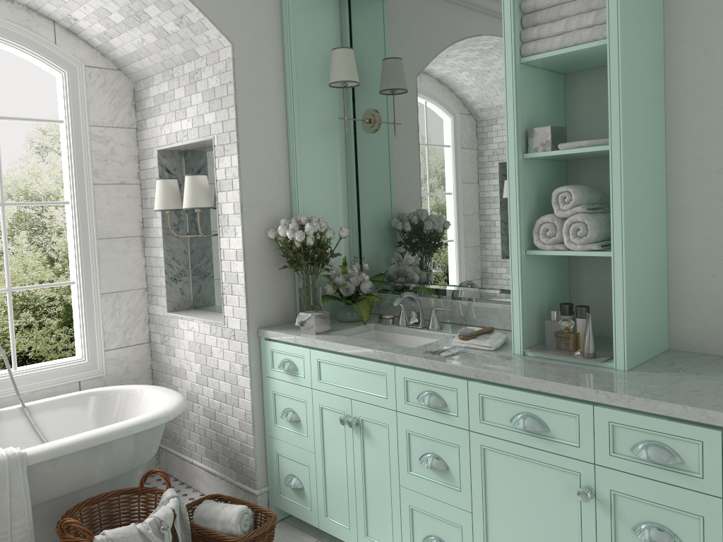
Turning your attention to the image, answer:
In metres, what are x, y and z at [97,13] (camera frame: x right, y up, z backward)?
(-1.56, 1.37, -3.70)

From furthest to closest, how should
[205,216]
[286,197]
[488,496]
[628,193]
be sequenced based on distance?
[205,216] > [286,197] > [488,496] > [628,193]

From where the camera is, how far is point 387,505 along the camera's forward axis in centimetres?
297

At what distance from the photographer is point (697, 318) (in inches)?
103

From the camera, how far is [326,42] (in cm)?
388

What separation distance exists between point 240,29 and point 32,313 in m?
6.74

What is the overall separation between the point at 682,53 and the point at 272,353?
2.49 metres

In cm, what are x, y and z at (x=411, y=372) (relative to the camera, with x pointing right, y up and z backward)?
(22, -57, -279)

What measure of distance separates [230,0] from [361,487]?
2.67 metres

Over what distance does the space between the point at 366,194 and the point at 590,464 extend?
7.12ft

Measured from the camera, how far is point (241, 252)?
354 centimetres

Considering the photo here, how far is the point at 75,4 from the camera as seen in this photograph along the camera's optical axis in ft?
12.0

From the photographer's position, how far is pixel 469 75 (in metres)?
3.31

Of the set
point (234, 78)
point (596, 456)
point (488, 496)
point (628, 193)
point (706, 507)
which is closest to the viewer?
point (706, 507)

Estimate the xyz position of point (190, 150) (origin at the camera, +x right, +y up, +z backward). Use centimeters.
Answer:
(-115, 63, -420)

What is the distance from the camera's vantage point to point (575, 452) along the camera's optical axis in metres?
2.25

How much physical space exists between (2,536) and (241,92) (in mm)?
2438

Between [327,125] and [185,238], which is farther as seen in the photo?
[185,238]

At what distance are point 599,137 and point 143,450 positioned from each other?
110 inches

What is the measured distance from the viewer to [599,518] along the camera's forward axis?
221 centimetres

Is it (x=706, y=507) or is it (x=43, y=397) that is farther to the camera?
(x=43, y=397)

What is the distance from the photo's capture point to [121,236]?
4267 millimetres
